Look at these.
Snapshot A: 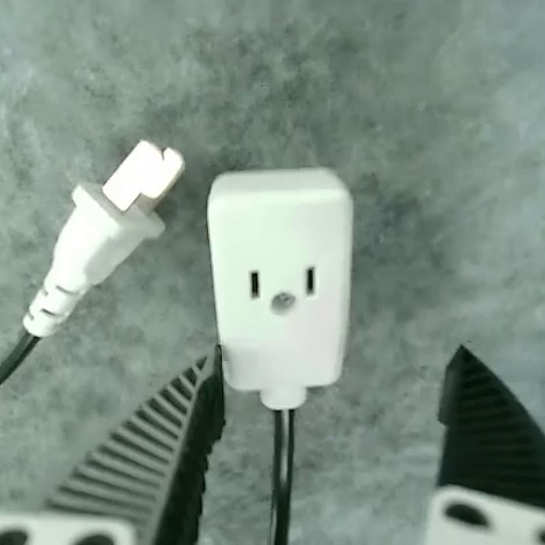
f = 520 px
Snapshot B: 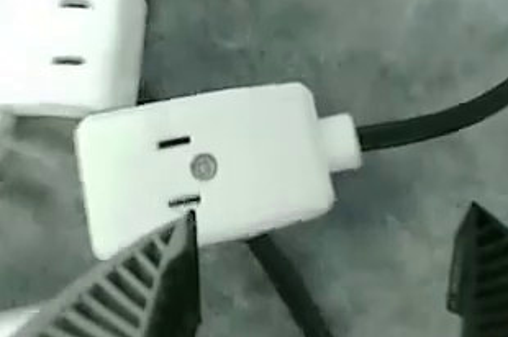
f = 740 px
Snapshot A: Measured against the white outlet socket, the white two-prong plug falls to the left in the image.
